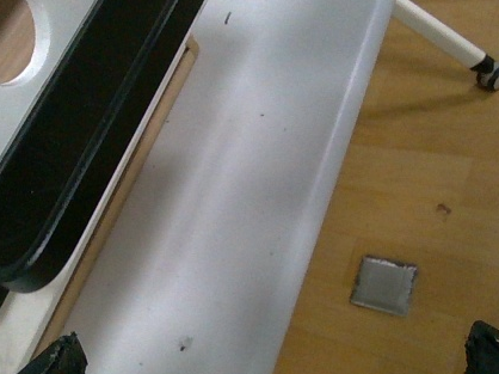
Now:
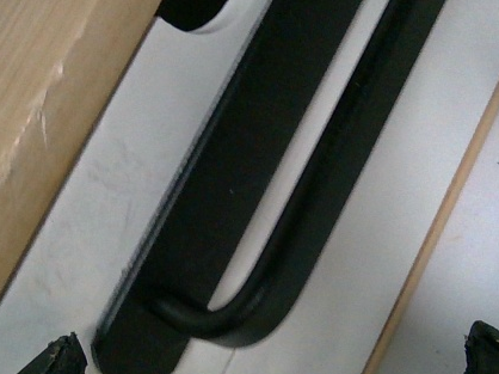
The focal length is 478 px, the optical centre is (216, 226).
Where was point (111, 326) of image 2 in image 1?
moved
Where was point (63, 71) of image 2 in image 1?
out of view
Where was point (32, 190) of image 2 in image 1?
out of view
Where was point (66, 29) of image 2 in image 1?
out of view
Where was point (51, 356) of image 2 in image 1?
on the gripper
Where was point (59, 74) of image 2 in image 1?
out of view
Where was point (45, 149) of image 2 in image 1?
out of view
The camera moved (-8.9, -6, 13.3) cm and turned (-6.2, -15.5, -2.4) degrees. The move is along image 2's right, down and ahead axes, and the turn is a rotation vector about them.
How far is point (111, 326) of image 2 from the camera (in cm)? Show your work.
Same point in image 1: it moved, so can't triangulate
Estimated depth ≈ 10.9 cm
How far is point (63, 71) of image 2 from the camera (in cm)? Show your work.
Same point in image 1: out of view, so can't triangulate
Estimated depth ≈ 9.0 cm
